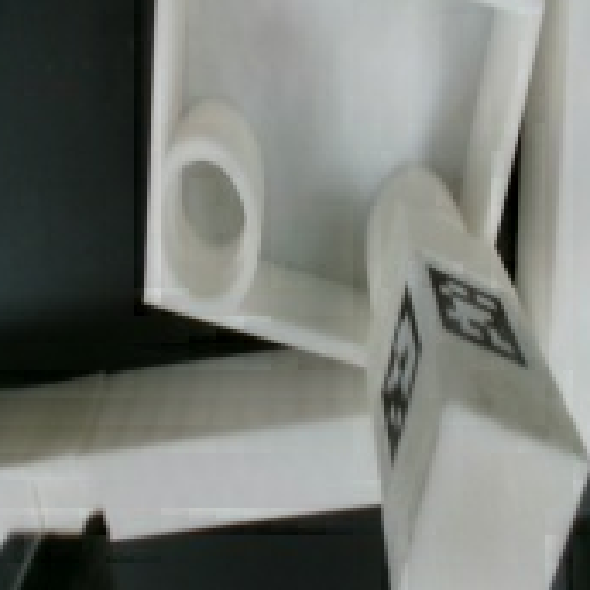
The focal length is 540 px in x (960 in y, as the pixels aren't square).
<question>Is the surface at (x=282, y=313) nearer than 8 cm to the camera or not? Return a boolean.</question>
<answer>False</answer>
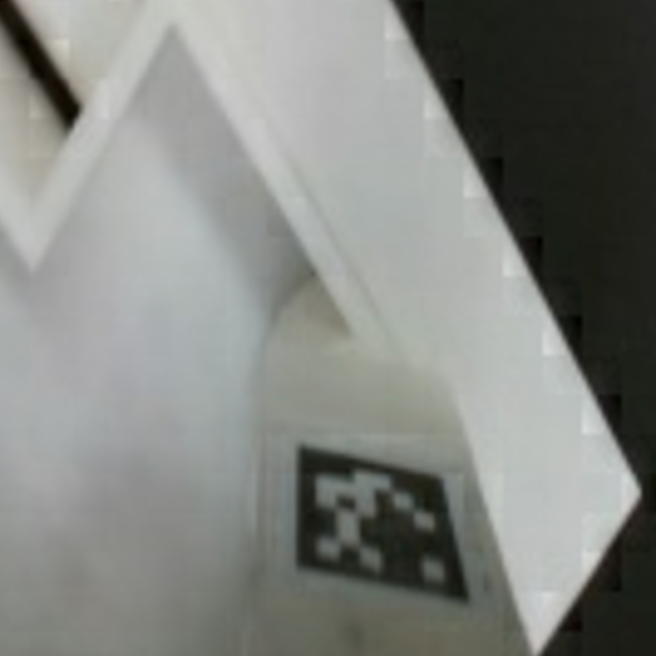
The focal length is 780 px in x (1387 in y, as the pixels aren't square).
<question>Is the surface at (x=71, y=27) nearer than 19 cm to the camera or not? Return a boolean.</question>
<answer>True</answer>
